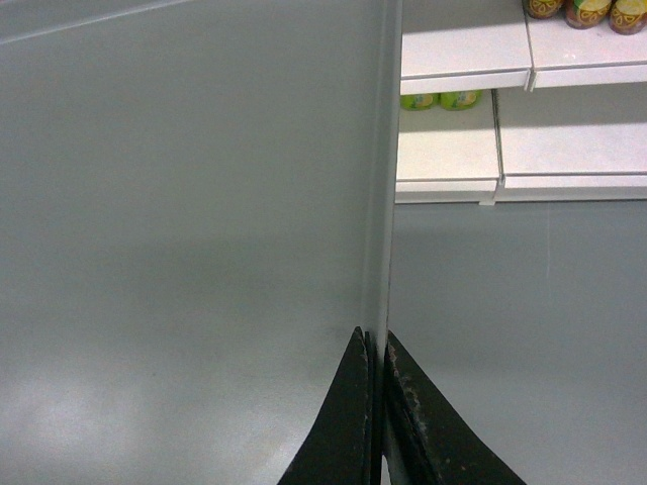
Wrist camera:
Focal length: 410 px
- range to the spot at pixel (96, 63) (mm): 187
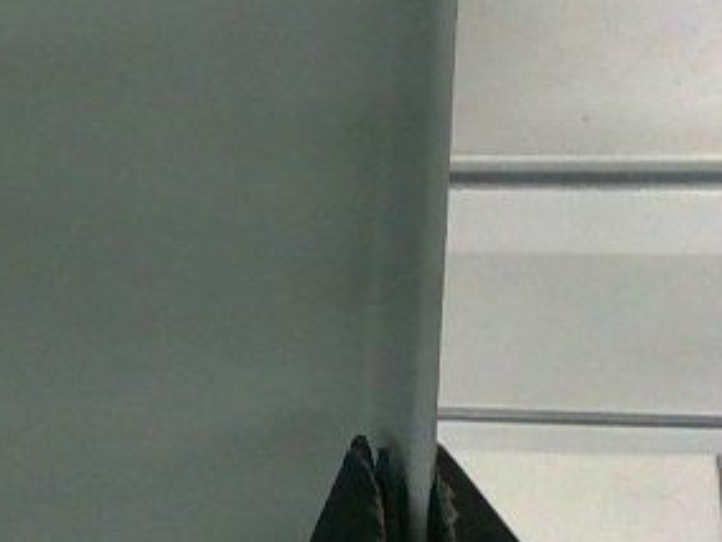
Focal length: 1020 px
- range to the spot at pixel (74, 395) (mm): 117
